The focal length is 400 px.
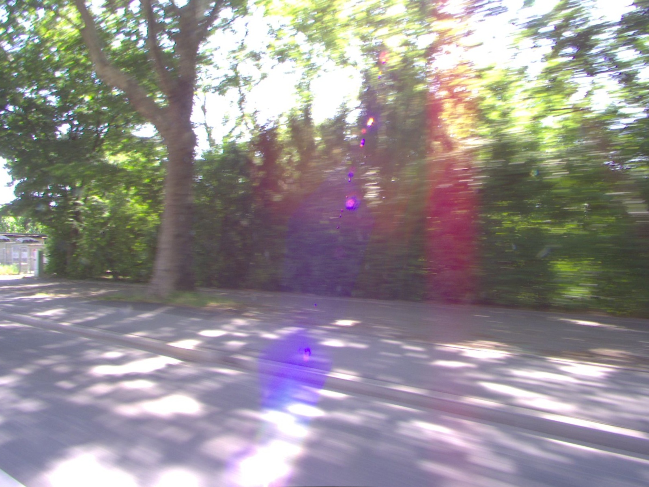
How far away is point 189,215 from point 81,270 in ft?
40.6

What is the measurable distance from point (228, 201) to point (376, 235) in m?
5.64

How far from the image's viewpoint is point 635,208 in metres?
7.95

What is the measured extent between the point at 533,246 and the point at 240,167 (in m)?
9.38

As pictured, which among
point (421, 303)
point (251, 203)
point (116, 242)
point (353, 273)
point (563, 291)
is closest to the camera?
point (563, 291)

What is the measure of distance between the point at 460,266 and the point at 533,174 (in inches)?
102

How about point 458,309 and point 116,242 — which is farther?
point 116,242

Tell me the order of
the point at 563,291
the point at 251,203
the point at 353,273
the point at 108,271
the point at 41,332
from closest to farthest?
the point at 41,332
the point at 563,291
the point at 353,273
the point at 251,203
the point at 108,271

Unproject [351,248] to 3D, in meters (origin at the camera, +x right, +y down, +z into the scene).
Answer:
(0.77, 0.13, 11.37)

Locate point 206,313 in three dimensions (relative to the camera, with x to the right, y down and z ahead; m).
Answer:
(-2.53, 1.44, 8.56)

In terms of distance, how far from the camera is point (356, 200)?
11267mm

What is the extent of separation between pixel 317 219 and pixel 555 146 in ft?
22.2

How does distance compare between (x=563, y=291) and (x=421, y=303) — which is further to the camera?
(x=421, y=303)

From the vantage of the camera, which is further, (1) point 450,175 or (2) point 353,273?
(2) point 353,273

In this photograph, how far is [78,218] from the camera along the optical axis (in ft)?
69.4

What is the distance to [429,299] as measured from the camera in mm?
10831

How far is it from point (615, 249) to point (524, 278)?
1.76 m

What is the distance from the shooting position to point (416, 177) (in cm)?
1050

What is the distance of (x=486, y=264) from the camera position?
9379mm

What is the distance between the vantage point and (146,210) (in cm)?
1634

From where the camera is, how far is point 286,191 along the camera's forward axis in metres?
14.5

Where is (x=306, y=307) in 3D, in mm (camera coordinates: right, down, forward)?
(-450, 1533, 9976)

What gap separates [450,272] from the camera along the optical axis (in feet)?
32.5
